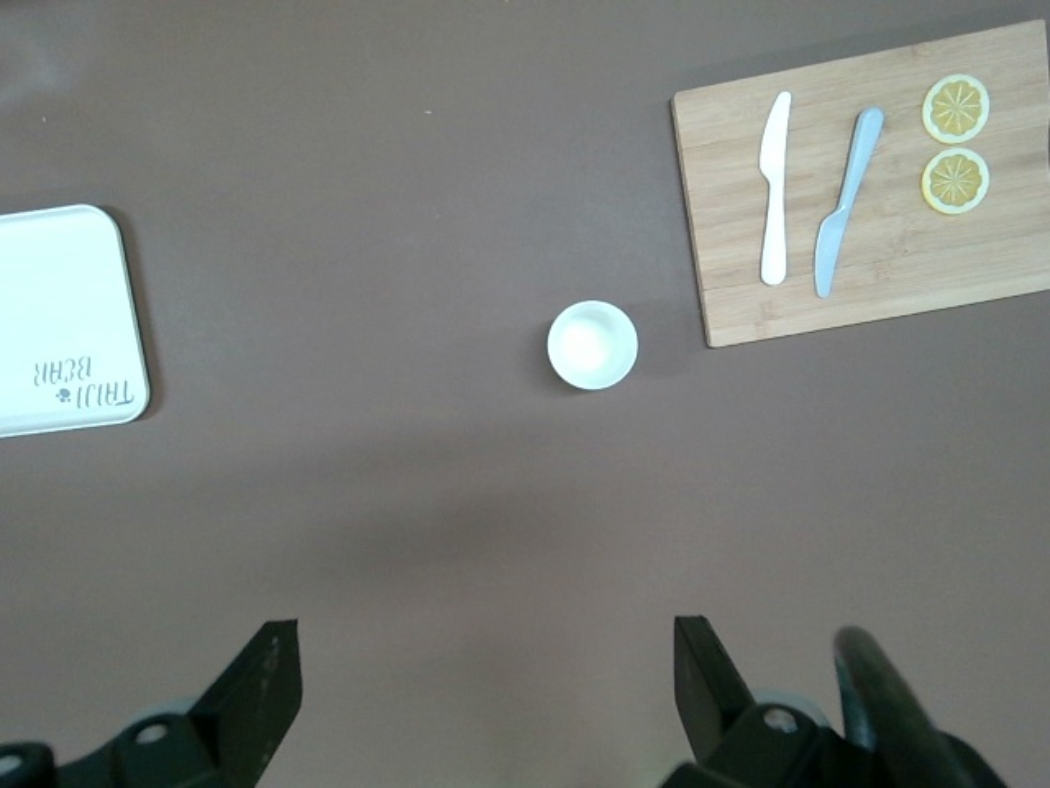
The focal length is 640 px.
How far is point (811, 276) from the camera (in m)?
0.59
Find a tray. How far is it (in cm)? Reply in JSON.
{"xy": [66, 320], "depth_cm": 64.0}
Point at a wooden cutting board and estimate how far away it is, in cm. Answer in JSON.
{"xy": [886, 271], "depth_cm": 59.0}
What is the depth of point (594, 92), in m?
0.60
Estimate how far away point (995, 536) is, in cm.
62.7
